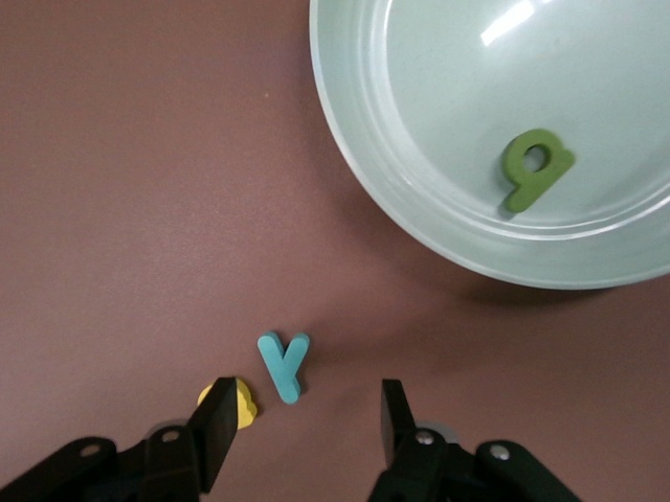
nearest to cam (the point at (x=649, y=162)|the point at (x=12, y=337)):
The point at (x=649, y=162).
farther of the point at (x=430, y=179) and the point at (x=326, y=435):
The point at (x=326, y=435).
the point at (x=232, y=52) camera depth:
18.0 centimetres.
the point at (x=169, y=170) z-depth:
18.9 centimetres.
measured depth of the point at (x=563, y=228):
17.2 centimetres.
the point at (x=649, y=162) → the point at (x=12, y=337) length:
31.1 centimetres.
